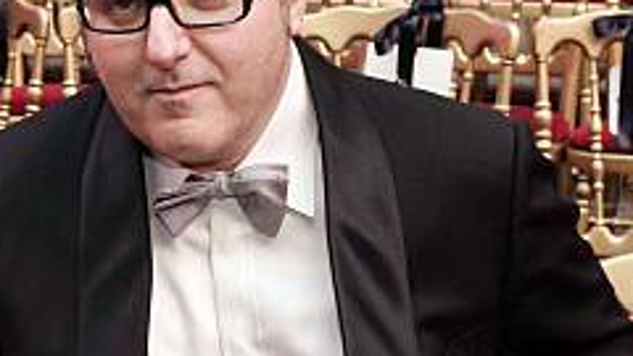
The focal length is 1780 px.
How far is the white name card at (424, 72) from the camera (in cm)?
286.7
